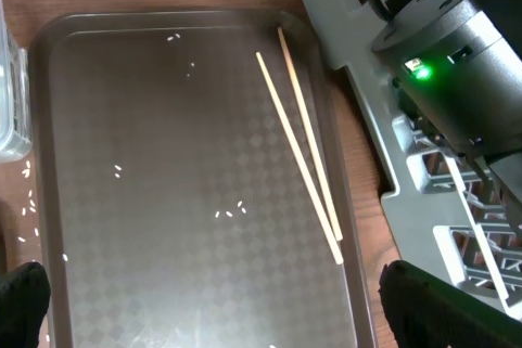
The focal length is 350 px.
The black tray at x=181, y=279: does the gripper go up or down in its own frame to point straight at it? Down.
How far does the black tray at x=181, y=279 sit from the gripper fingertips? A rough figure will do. 252 mm.
